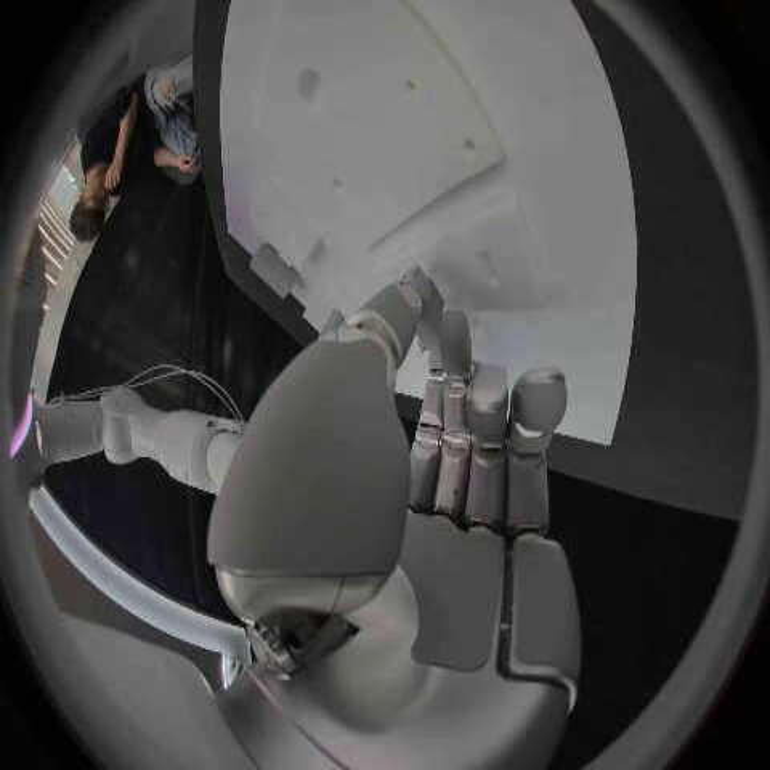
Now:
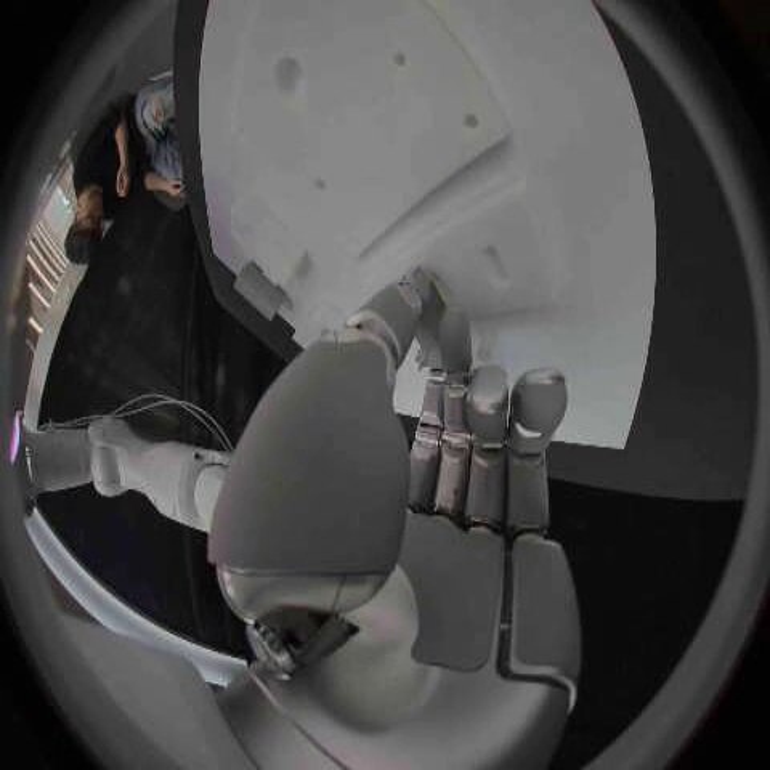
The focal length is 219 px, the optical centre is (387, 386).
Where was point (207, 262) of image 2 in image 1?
[221, 241]
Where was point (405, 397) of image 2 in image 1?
[411, 378]
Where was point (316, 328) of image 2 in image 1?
[327, 308]
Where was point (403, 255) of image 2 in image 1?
[408, 252]
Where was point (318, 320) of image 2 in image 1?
[328, 301]
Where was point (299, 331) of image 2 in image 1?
[309, 310]
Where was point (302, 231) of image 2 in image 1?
[317, 222]
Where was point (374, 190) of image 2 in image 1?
[384, 194]
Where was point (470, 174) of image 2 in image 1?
[468, 188]
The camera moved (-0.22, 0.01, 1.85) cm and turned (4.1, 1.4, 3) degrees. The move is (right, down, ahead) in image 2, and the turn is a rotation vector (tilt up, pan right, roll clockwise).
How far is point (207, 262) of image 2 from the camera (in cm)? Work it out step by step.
Match in image 1: (221, 241)
Lens distortion: too large to triangulate
Depth by eye ≈ 31.1 cm
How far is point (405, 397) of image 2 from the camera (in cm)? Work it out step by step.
Match in image 1: (411, 378)
Lens distortion: small
Without the rotation = (411, 378) rotated by (-4.1, -1.4, -3) degrees = (406, 393)
Shift in y = 393 − 397 = -4 px, too small to triangulate
Depth by eye ≈ 31.5 cm
